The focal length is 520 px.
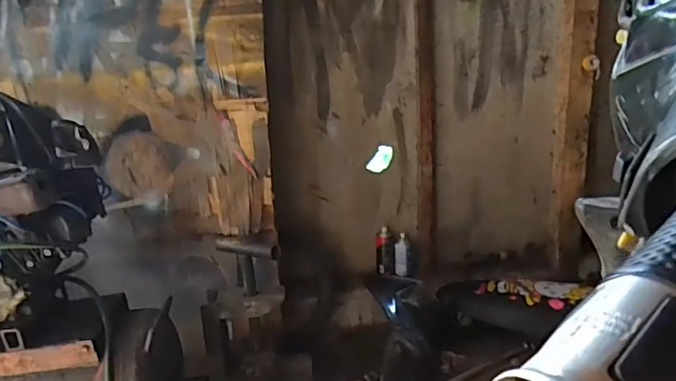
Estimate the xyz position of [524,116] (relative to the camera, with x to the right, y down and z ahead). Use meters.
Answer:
(0.703, -0.279, 1.943)

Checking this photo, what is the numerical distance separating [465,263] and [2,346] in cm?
153.3

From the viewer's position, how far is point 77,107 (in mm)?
1450

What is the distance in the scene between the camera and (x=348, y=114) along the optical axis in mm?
1825

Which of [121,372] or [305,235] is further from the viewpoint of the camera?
[305,235]

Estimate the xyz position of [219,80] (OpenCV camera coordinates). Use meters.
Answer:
(-0.339, -0.314, 1.474)

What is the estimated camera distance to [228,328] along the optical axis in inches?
62.40

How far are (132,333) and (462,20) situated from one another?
1457 mm

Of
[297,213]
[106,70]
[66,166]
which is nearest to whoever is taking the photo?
[66,166]

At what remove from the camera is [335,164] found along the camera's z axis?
183.5 cm

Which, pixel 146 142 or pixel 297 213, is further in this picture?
pixel 297 213

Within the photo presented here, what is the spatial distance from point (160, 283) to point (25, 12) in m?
0.84

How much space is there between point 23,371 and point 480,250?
5.063 ft

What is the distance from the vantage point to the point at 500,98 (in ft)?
6.32

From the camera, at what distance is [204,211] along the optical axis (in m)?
1.54

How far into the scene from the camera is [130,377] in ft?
3.65

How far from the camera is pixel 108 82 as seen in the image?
57.21 inches

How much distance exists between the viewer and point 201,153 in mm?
1521

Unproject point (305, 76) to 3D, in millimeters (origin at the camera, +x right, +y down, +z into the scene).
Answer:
(-108, -385, 1744)

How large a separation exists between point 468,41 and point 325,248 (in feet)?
2.98

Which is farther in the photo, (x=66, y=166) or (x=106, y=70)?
(x=106, y=70)

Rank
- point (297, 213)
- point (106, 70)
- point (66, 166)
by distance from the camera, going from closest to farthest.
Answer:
point (66, 166)
point (106, 70)
point (297, 213)

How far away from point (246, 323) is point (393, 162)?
77.1 cm
